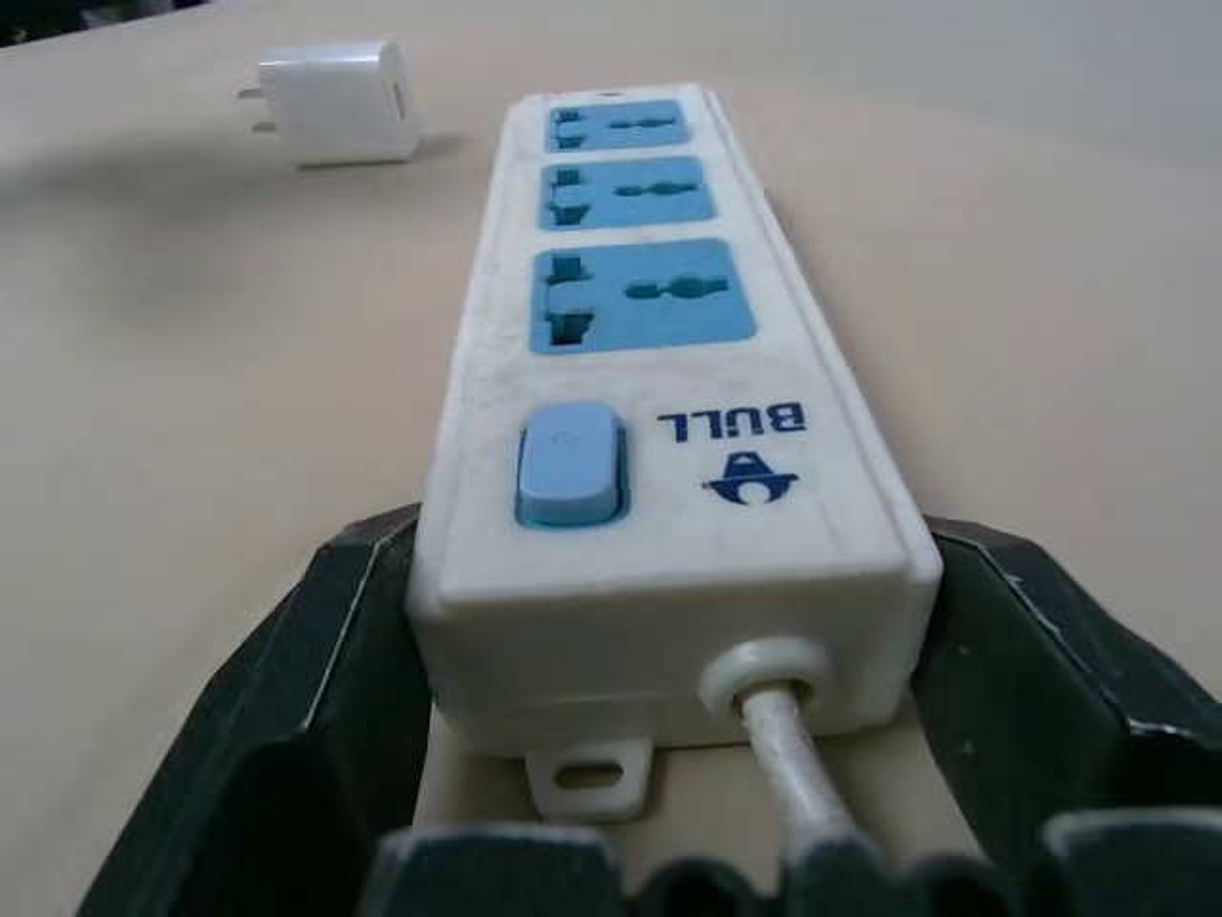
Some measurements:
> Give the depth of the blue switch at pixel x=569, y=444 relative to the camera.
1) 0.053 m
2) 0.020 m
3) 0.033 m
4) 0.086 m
4)
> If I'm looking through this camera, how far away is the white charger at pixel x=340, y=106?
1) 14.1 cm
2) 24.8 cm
2)
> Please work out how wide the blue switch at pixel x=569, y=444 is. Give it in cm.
1.1 cm
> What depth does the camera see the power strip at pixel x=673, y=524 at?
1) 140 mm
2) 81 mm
2)
